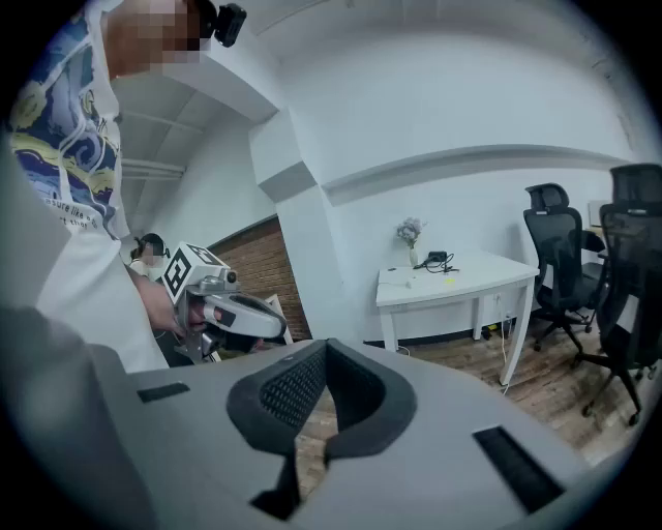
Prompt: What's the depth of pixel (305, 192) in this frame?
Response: 1121 millimeters.

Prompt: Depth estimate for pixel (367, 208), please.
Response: 1184 millimeters.

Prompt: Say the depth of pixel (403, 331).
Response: 1268 millimeters.

